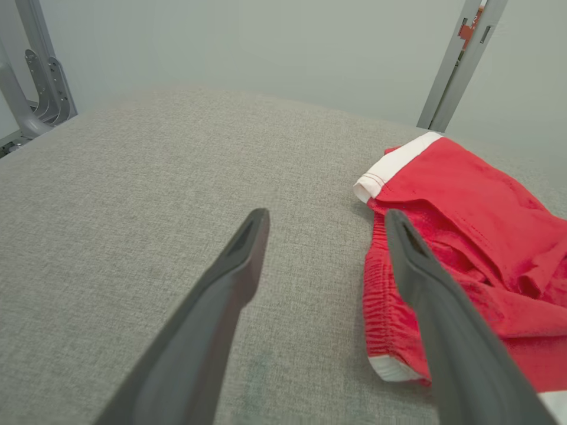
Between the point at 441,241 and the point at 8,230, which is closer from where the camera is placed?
the point at 441,241

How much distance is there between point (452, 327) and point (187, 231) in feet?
0.601

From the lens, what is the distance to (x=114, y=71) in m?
0.785

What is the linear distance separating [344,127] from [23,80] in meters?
0.938

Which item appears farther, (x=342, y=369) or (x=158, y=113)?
(x=158, y=113)

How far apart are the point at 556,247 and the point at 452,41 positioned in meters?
0.566

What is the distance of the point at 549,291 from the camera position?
156mm

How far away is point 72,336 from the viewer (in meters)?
0.161

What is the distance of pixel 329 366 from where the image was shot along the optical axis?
0.154 m

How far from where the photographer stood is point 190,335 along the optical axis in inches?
2.56

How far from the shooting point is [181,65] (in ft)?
2.402

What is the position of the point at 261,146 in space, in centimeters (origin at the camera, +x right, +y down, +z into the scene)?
(-2.1, -6.9, 29.9)

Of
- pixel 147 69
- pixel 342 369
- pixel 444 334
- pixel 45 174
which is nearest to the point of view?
pixel 444 334

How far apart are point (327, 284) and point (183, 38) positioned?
0.728 meters

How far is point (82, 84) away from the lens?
0.831 m

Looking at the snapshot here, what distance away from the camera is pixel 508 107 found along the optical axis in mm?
608

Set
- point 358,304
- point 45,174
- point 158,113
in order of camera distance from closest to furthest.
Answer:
point 358,304 → point 45,174 → point 158,113

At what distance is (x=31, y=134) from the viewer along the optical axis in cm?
78.4

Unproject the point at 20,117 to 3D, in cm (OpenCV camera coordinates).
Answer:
(-65.0, -23.7, 75.4)

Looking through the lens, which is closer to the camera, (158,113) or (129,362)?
(129,362)

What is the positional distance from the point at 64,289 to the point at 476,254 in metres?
0.252

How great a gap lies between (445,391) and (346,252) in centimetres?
14.6

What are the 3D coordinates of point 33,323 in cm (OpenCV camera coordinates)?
(-13.2, 5.9, 16.4)
